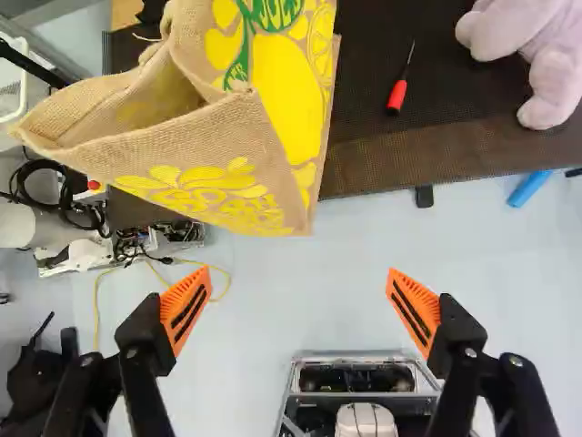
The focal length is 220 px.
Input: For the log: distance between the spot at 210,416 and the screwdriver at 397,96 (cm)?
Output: The straight-line distance between the spot at 210,416 and the screwdriver at 397,96 is 150.6 cm.
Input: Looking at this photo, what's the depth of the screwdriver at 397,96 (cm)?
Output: The camera sees the screwdriver at 397,96 at a depth of 42.1 cm.
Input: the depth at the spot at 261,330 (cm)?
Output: In this image, the depth of the spot at 261,330 is roughly 108.0 cm.
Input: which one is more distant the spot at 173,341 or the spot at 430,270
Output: Of the spot at 173,341 and the spot at 430,270, the one sitting further away is the spot at 430,270.
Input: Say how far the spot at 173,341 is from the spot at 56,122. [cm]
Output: distance from the spot at 173,341 to the spot at 56,122 is roughly 20.1 cm
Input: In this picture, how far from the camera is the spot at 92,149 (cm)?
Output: From the viewpoint of this photo, the spot at 92,149 is 14.3 cm away.
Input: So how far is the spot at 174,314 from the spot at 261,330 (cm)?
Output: A straight line from the spot at 174,314 to the spot at 261,330 would be 106.5 cm long.
